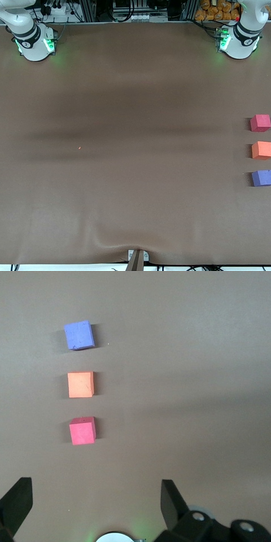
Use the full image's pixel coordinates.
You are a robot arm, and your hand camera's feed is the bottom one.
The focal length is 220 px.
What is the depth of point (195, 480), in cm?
67.7
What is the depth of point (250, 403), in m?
0.621
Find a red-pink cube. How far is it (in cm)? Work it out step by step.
Location: (82, 431)
Edge pixels: (81, 417), (84, 444)
Size in pixels = √((84 - 81)² + (444 - 417)²) = 27 px
Real size ≈ 7.7 cm
Depth = focal length × real size / size in pixels = 220 × 7.7 / 27 = 62.7 cm
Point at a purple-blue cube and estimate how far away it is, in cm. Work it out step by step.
Location: (79, 334)
Edge pixels: (76, 322), (82, 349)
Size in pixels = √((82 - 76)² + (349 - 322)²) = 28 px
Real size ≈ 6.3 cm
Depth = focal length × real size / size in pixels = 220 × 6.3 / 28 = 49.5 cm
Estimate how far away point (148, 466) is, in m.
0.670
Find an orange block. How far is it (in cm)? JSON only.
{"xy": [81, 384], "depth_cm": 55.7}
